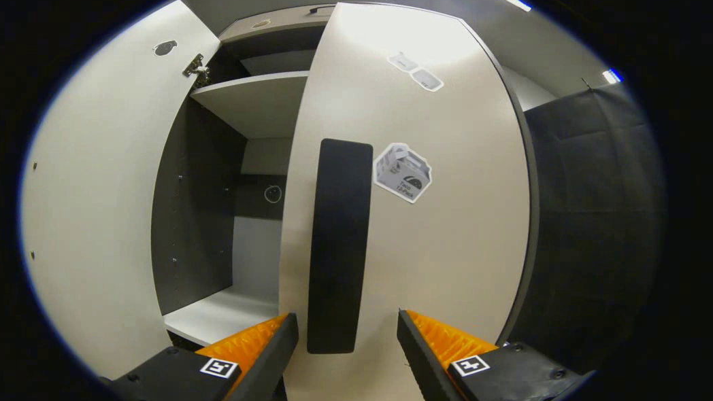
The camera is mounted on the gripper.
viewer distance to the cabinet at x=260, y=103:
34.7 cm
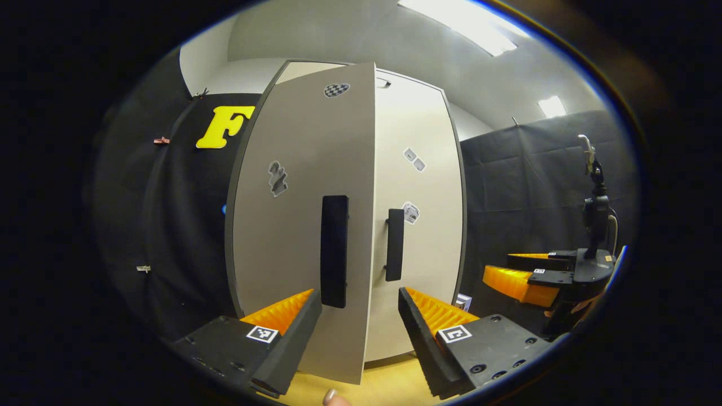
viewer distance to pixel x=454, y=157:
41.5 cm
